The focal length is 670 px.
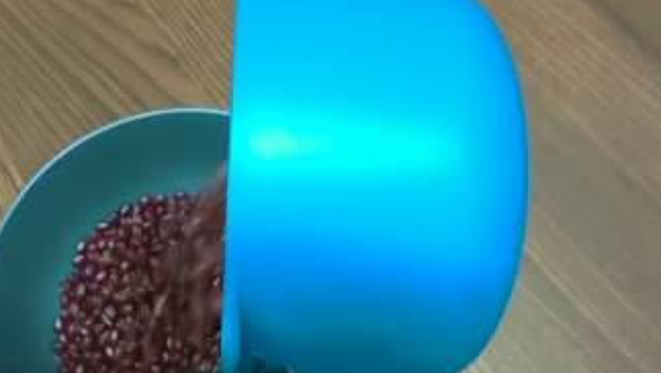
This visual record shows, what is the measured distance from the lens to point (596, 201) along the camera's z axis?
0.411 m

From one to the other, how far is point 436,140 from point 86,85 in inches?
13.70

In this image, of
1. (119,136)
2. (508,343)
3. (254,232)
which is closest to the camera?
(254,232)

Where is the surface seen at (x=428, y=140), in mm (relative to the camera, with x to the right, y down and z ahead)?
(14, -7, 98)

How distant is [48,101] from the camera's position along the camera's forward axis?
391mm

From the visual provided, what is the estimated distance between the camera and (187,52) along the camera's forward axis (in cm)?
41.4

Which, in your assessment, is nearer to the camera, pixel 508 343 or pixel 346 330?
pixel 346 330

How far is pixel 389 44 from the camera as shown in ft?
0.337

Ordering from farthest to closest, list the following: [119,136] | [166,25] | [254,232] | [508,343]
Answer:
[166,25], [508,343], [119,136], [254,232]

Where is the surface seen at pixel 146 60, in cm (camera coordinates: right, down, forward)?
(-11.7, -8.0, 40.9)

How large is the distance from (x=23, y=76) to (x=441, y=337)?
370mm

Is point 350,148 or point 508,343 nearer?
point 350,148

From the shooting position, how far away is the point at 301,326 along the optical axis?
0.098 meters

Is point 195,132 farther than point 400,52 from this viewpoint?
Yes

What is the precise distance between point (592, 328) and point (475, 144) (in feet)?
1.048

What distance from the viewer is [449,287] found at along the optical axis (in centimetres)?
10.1

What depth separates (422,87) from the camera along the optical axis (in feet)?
0.330

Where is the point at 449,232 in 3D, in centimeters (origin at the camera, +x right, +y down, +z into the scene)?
(1.7, 0.7, 9.8)

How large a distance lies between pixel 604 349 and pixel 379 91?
1.085 feet

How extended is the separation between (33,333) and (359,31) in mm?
245

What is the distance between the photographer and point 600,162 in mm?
420

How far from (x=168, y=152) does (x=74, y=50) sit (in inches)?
5.86

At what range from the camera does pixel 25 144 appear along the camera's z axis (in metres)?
0.380
